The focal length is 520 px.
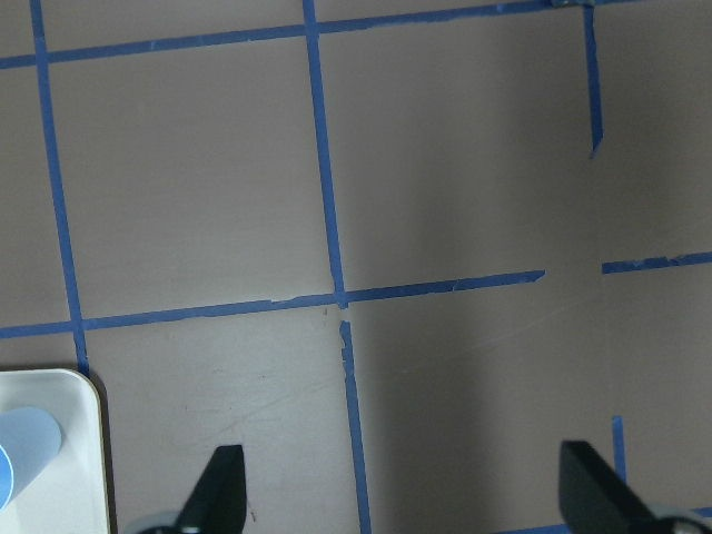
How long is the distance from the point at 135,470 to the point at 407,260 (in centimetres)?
31.7

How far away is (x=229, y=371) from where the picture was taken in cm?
47.2

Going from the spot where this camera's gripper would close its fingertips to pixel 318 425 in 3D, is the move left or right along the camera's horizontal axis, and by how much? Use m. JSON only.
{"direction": "left", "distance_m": 0.050}

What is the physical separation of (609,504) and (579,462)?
0.02 metres

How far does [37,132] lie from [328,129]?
0.851 ft

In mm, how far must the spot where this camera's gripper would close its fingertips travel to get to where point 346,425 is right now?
328

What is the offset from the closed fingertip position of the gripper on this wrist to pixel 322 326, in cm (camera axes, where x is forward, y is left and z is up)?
(31.0, 4.6, 0.5)

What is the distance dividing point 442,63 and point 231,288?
0.900 ft

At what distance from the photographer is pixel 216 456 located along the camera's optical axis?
13.9 cm

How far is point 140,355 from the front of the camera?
47.1 cm

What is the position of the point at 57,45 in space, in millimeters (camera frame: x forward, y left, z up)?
(453, 266, 198)

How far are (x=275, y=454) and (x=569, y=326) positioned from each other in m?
0.29

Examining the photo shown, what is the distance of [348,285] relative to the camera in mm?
468

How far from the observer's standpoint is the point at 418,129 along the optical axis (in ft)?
1.51

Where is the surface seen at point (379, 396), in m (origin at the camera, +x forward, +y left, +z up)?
(0.474, -0.019, -0.117)

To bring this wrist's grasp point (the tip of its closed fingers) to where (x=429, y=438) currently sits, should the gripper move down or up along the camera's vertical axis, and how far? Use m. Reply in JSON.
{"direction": "down", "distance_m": 0.100}

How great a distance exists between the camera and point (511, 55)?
1.495ft

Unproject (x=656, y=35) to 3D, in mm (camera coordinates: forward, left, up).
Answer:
(455, -264, 208)

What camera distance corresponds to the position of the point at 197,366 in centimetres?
47.1

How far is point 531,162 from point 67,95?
417 mm

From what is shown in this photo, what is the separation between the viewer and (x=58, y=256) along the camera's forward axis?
1.524 ft

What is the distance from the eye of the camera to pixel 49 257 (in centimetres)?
46.4
